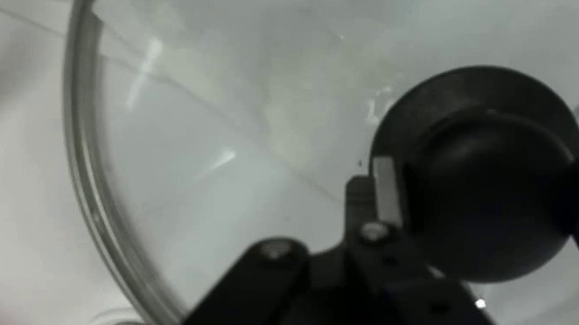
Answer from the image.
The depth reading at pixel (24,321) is 263 millimeters.
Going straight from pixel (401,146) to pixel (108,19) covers 109 millimeters.
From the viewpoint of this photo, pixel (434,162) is 148 millimeters away.
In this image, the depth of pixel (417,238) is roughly 153 millimeters.
